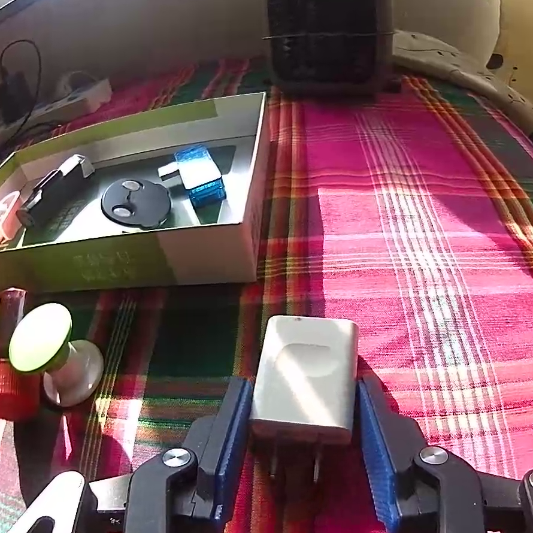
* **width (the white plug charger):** 3.1 cm.
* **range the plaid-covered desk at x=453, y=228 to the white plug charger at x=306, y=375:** 12.0 cm.
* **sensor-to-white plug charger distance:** 11.3 cm.
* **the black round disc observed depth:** 18.6 cm.
